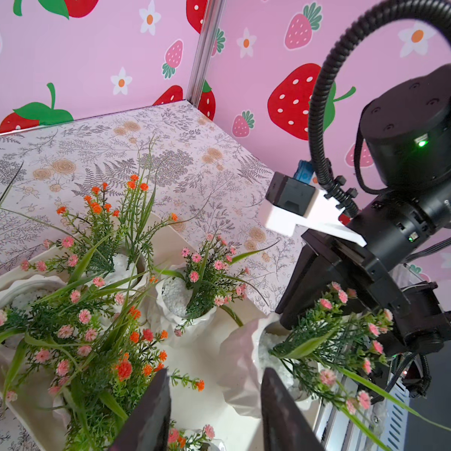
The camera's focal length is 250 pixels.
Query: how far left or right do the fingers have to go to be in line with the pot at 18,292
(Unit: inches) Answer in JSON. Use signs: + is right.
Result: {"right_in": -8.4}
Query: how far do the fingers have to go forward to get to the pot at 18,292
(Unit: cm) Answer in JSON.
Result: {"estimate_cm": 15.2}
